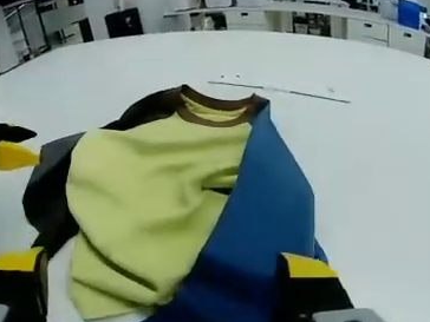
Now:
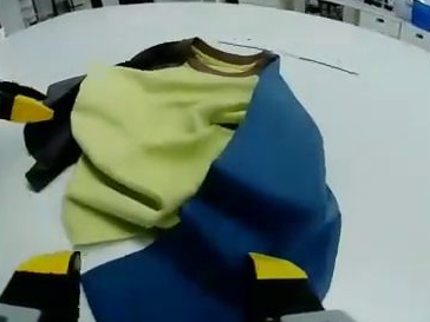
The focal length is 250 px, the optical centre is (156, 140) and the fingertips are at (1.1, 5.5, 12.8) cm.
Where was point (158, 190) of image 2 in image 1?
[154, 273]
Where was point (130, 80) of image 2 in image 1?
[122, 144]
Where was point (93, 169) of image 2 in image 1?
[93, 249]
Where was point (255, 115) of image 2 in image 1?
[247, 177]
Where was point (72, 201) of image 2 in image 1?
[78, 281]
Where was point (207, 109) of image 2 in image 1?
[198, 175]
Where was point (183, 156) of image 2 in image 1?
[177, 231]
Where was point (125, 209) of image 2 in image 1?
[126, 290]
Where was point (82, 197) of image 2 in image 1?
[86, 279]
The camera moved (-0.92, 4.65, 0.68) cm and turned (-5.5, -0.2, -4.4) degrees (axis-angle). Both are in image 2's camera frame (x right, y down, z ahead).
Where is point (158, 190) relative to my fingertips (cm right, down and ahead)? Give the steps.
Same point in image 1: (154, 273)
Lens distortion: too large to triangulate
Estimated depth ~ 16.7 cm
Right of the camera = (x - centre x) * depth / focal length = (158 - 156) * 16.7 / 250 = 0.1 cm
Down from the camera = (y - centre y) * depth / focal length = (190 - 140) * 16.7 / 250 = 3.3 cm
From the fingertips = (right, down, depth) - fingertips = (0.1, 3.3, 16.7) - (1.1, 5.5, 12.8) = (-1.0, -2.2, 3.9) cm
Between the fingers? no
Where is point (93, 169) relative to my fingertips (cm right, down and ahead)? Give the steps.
Same point in image 1: (93, 249)
Lens distortion: too large to triangulate
Estimated depth ~ 20.5 cm
Right of the camera = (x - centre x) * depth / focal length = (93 - 156) * 20.5 / 250 = -5.2 cm
Down from the camera = (y - centre y) * depth / focal length = (169 - 140) * 20.5 / 250 = 2.4 cm
From the fingertips = (right, down, depth) - fingertips = (-5.2, 2.4, 20.5) - (1.1, 5.5, 12.8) = (-6.3, -3.1, 7.7) cm
Between the fingers? no
